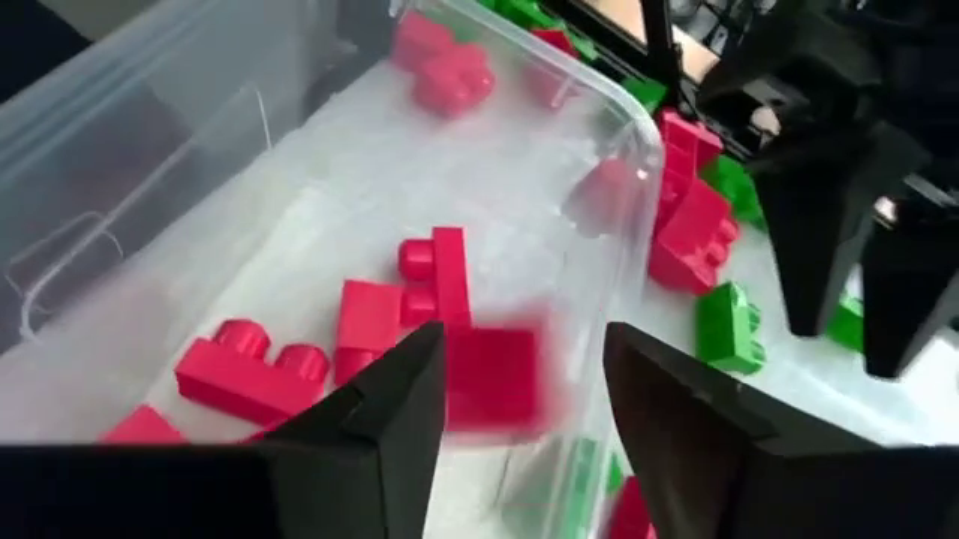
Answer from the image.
Compared with the two-stud green block at (x=724, y=172), which side is the red block at (x=261, y=391) on in the image, left or right?
A: left B: right
Answer:
A
would the red block at (x=261, y=391) travel farther from the camera or closer to it on its way to the two-stud green block at (x=724, y=172)?
A: farther B: closer
Answer:
A
Going by the picture alone, is the two-stud green block at (x=724, y=172) up or down from the red block at (x=261, y=391)? Select one.
A: down B: up
Answer:
B
